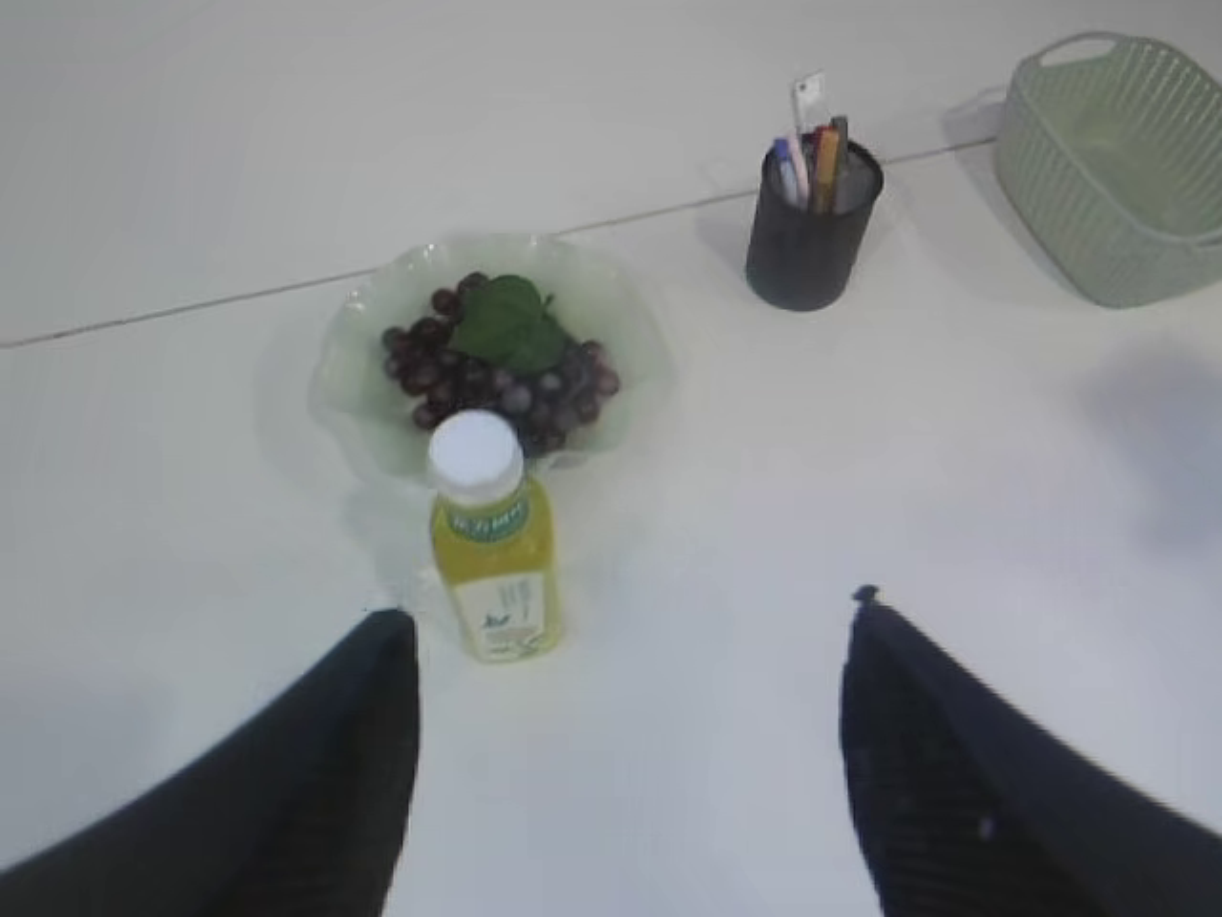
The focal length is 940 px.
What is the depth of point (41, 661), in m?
0.566
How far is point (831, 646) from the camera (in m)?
0.573
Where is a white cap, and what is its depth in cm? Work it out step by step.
Location: (478, 469)
Edges: (428, 459), (522, 459)
Size in the image = 522 - 428 = 94 px
Physical size ≈ 4.0 cm
Distance = focal length × physical size / size in the image = 940 × 4.0 / 94 = 40.0 cm
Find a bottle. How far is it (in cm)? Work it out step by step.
Location: (493, 545)
Edges: (432, 540), (552, 531)
Size in the image = √((552 - 432)² + (540 - 531)²) = 120 px
Physical size ≈ 5.9 cm
Distance = focal length × physical size / size in the image = 940 × 5.9 / 120 = 46.2 cm
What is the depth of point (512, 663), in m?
0.567
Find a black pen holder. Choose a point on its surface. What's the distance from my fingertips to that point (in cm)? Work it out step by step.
Where the fingertips would meet: at (628, 676), depth ≈ 12.0 cm
Black pen holder: at (804, 249), depth ≈ 66.6 cm
Ahead = object depth - fingertip depth = 66.6 - 12.0 = 54.6 cm
Right of the fingertips ≈ 13.5 cm
Down from the fingertips ≈ -15.9 cm
Total distance = √(ahead² + right² + down²) = √(54.6² + 13.5² + (-15.9)²) = 58.4 cm
